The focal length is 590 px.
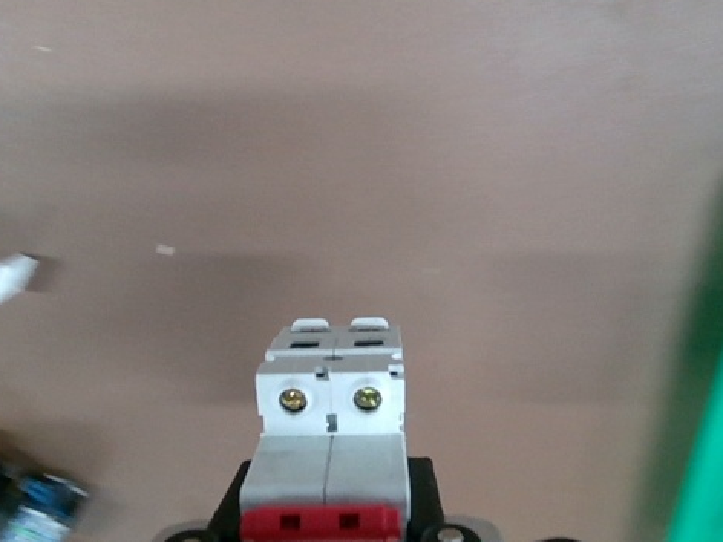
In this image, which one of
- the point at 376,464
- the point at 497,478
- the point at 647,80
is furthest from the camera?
the point at 497,478

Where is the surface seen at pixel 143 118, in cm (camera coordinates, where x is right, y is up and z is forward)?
(-10.2, 7.1, 27.8)

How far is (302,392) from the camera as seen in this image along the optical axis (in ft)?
0.459

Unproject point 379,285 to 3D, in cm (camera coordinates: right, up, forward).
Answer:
(0.9, -0.7, 29.8)

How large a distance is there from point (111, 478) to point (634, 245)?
1.024 feet

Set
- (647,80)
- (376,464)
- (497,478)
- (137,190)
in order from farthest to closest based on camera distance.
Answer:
(497,478)
(137,190)
(647,80)
(376,464)

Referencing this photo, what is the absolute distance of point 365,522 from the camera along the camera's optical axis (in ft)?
0.383

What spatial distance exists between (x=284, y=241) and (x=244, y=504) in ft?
0.586

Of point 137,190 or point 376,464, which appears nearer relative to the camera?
point 376,464

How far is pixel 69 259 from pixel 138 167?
0.203 feet

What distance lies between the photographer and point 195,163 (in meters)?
0.284

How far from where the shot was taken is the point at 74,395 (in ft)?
1.069

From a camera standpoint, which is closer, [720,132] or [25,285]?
[720,132]

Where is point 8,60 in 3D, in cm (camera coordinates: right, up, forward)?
(-16.2, 9.7, 27.3)

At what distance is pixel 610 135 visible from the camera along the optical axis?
0.270m

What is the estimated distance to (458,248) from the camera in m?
0.290

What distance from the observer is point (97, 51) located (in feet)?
0.887

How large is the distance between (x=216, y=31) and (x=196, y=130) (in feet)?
0.149

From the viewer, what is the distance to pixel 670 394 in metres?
0.308

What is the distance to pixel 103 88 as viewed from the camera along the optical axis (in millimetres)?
275

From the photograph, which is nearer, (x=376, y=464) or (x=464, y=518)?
(x=376, y=464)

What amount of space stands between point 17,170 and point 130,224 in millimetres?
59

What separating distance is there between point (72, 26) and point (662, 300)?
0.308 meters
